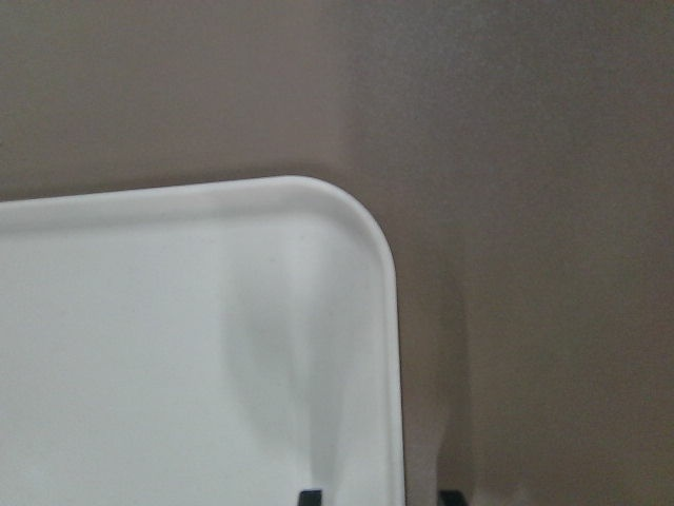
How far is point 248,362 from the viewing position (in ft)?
0.562

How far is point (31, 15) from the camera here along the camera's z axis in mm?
201

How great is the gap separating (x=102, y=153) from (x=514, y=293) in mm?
162

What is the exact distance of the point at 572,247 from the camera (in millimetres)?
148

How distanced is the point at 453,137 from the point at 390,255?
43 mm

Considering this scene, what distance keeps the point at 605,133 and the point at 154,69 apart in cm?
15.9

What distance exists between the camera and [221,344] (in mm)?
174

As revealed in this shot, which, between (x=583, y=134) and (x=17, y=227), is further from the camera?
(x=17, y=227)

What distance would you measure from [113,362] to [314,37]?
0.139 metres

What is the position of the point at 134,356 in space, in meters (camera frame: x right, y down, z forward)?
(-0.076, 0.039, 0.181)

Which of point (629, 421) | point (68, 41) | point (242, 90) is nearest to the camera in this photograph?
point (629, 421)

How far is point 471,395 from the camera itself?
0.156 meters

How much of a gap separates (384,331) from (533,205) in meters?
0.061

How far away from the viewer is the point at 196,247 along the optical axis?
0.177m

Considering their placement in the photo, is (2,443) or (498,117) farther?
(2,443)

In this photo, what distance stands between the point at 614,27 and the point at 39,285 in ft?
0.724

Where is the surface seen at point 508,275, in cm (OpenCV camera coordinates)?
(5.3, 0.8, 15.3)

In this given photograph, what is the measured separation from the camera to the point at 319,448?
16.6 centimetres

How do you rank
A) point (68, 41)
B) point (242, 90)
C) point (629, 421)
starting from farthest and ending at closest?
point (68, 41), point (242, 90), point (629, 421)

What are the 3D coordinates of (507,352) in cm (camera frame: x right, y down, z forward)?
(5.3, 3.2, 15.3)

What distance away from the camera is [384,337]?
0.523 feet

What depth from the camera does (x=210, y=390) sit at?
0.570 ft
